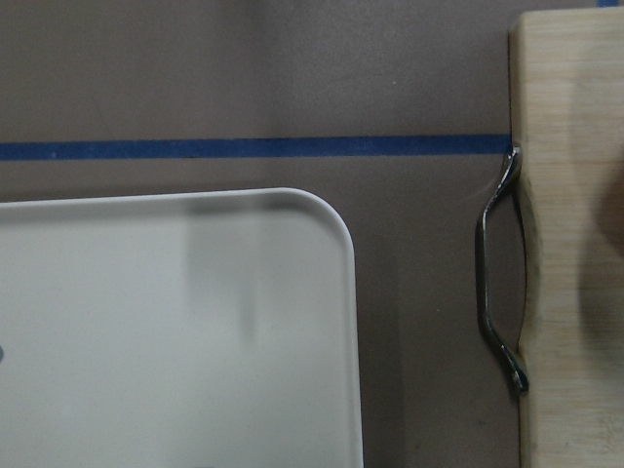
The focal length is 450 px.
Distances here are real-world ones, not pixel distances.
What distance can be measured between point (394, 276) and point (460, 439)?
8.6cm

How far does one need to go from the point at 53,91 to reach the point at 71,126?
0.075 feet

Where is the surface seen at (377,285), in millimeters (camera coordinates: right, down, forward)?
(33, 27, 228)

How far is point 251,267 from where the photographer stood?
233mm

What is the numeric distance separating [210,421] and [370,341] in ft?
0.304

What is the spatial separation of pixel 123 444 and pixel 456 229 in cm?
20.5

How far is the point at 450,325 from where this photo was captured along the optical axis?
0.224 meters

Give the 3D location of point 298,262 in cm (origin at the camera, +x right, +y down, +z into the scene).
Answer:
(-0.7, 1.6, 23.1)

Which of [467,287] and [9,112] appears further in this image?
[9,112]

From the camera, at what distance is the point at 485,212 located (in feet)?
0.728

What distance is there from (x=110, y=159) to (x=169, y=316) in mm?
90

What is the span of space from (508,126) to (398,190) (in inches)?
2.48

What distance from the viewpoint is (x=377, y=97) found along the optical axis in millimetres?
231

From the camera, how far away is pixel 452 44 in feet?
0.751

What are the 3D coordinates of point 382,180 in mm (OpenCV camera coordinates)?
(35, -26, 229)

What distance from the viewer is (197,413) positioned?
0.765ft

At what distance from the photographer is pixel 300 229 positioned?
9.13 inches

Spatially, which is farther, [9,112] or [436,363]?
[9,112]

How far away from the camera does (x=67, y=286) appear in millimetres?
242

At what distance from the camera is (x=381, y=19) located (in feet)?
0.763
